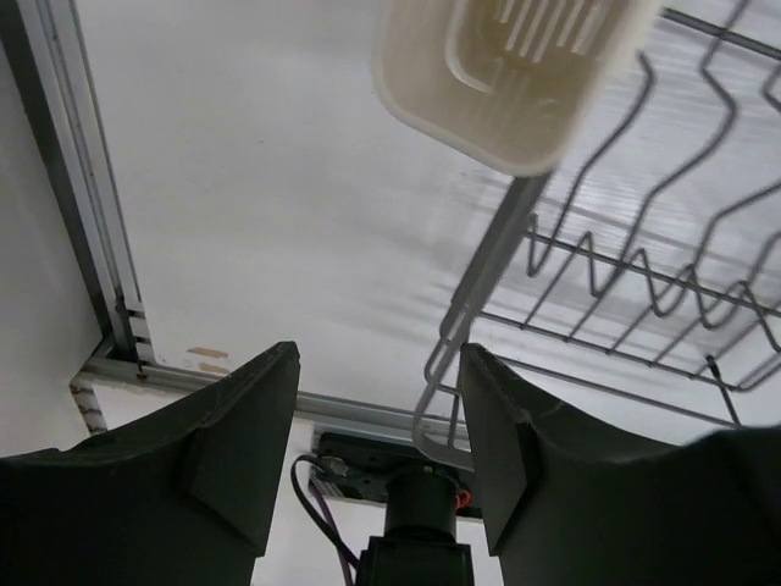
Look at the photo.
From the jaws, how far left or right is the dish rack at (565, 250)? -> 0.10 meters right
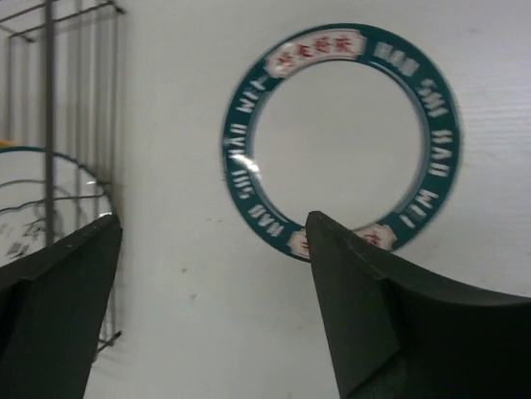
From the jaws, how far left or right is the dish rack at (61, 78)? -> 0.20 meters left
